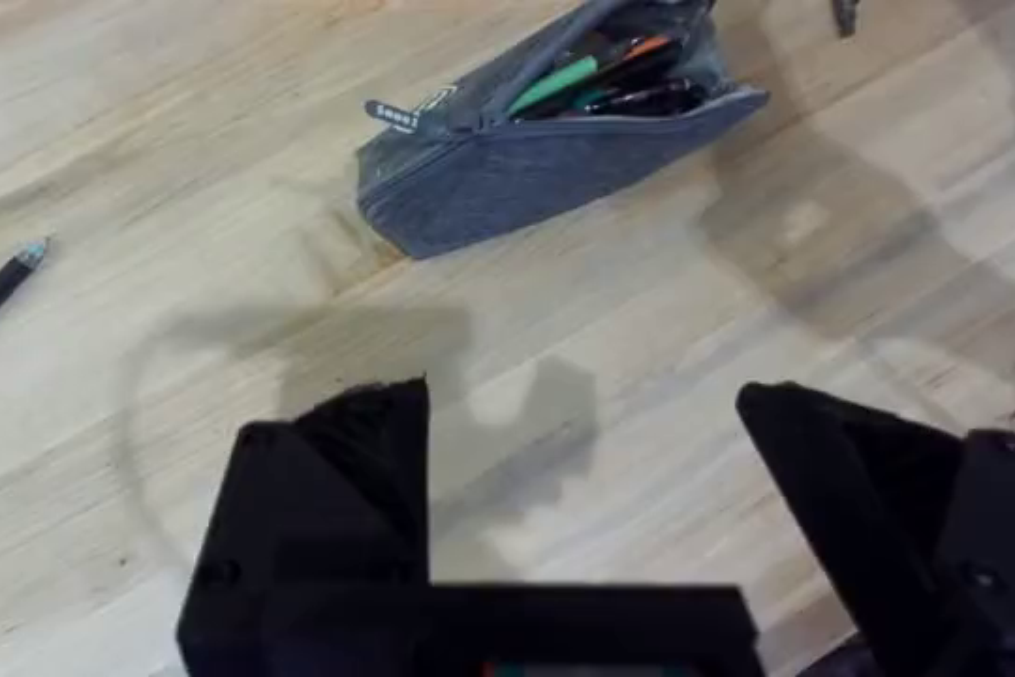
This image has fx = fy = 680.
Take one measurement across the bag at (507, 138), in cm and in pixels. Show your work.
True span ≈ 23.7 cm
Edges: (359, 207), (715, 44)
Span in the image = √((715 - 359)² + (207 - 44)²) = 392 px
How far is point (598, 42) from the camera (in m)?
0.40
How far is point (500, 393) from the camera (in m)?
0.42
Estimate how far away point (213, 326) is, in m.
0.40
